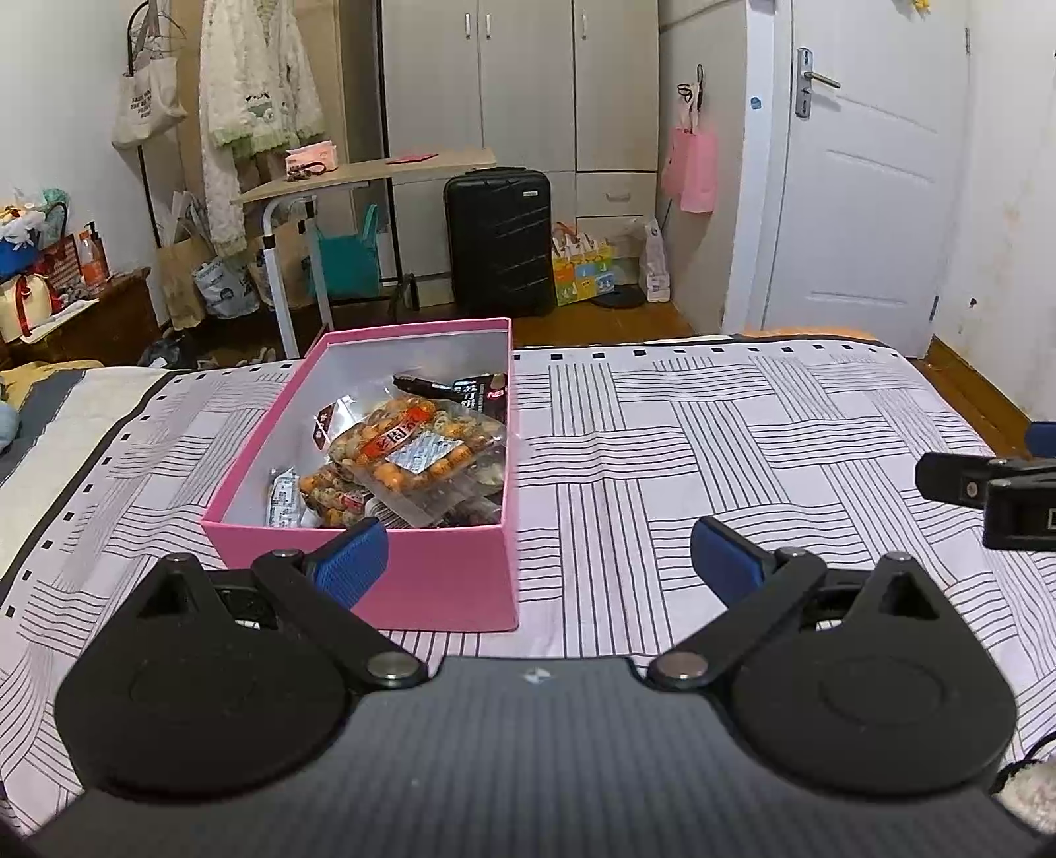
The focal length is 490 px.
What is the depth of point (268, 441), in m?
0.36
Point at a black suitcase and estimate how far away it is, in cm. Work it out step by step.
Location: (497, 241)
Edges: (448, 245), (551, 240)
Apparent size = sqrt((551 - 448)**2 + (245 - 240)**2) = 103 px
True size ~ 35.8 cm
Distance from the camera = focal length * true size / apparent size = 490 * 35.8 / 103 = 170.3 cm
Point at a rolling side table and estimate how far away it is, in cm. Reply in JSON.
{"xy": [369, 175], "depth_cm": 88.5}
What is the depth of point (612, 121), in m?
1.65
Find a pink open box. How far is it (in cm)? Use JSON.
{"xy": [435, 580], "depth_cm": 27.8}
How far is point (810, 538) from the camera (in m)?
0.35
